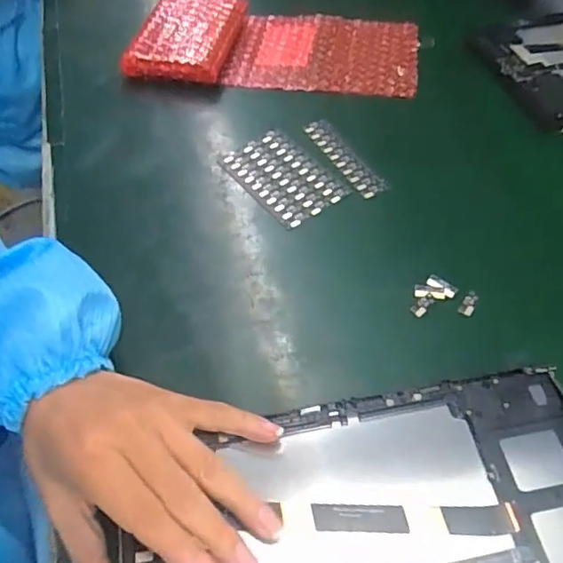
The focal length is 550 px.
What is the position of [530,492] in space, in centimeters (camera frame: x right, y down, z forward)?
(12.6, 10.7, 27.9)

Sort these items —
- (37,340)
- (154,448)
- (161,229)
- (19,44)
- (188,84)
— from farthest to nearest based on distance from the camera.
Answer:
(19,44), (188,84), (161,229), (37,340), (154,448)

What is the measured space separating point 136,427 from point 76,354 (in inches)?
2.65

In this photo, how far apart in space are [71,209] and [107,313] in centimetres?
14.2

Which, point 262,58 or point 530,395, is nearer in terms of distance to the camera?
point 530,395

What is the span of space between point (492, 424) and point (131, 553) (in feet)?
0.646

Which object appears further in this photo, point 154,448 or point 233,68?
point 233,68

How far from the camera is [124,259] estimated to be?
40.6cm

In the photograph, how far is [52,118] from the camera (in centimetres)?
49.9

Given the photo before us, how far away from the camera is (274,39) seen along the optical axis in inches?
22.57

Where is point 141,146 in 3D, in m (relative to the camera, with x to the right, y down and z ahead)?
(-0.123, -0.119, 0.487)

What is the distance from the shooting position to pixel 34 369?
29.8 centimetres

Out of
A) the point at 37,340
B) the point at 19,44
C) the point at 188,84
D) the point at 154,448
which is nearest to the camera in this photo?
the point at 154,448

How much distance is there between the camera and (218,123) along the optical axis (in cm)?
50.0

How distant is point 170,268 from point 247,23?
322 mm

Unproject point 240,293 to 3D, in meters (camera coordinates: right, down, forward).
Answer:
(-0.029, 0.008, 0.391)

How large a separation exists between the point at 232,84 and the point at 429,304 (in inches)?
11.66

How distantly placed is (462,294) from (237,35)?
0.372 m

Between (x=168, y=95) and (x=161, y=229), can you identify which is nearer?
(x=161, y=229)

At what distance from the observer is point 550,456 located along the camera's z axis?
28.9 cm

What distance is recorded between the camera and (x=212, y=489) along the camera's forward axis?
268mm

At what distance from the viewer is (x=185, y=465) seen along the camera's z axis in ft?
0.875

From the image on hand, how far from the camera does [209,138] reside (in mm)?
484
